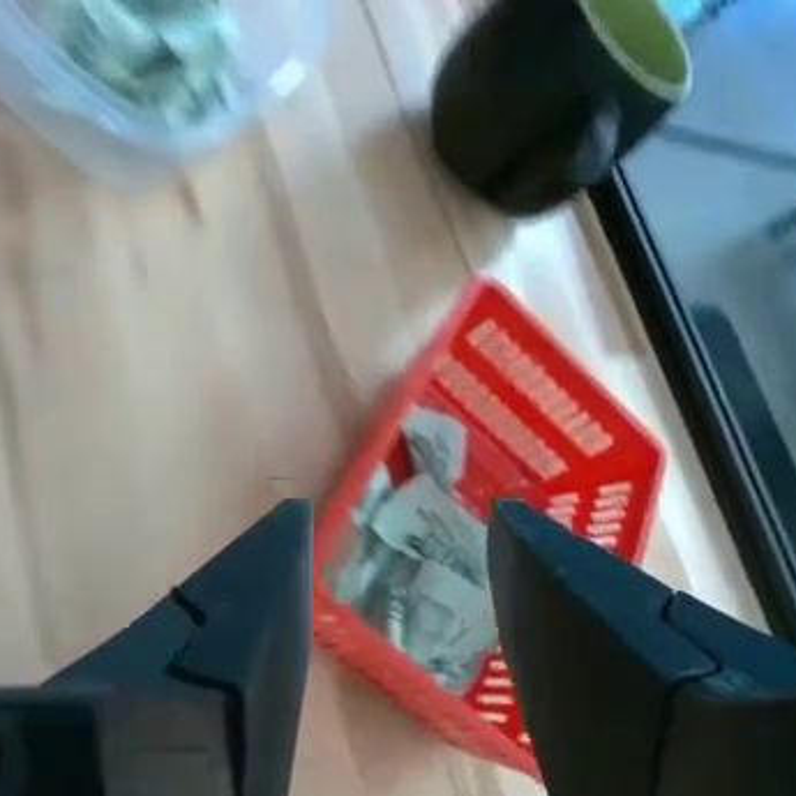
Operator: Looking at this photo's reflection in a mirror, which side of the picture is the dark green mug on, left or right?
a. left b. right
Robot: a.
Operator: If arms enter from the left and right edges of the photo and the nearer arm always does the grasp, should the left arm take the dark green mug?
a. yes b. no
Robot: b.
